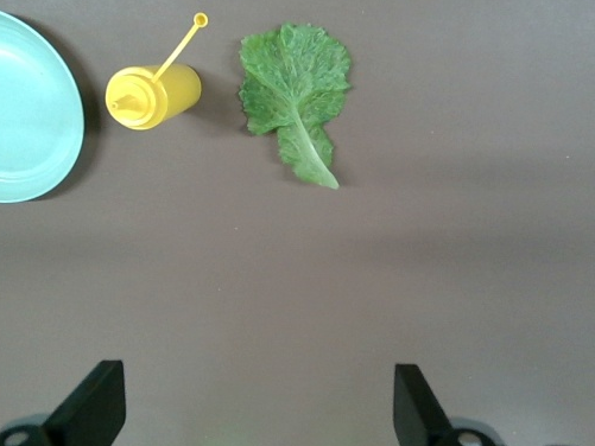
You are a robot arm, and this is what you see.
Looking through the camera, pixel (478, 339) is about 57.7 centimetres away.
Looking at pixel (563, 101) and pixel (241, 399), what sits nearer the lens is pixel (563, 101).
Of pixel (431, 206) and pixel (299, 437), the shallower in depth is pixel (431, 206).
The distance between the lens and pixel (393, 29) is 45.8 centimetres.
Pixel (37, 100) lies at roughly 47.6 centimetres from the camera.
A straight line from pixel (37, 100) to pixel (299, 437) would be 52.5 centimetres long.
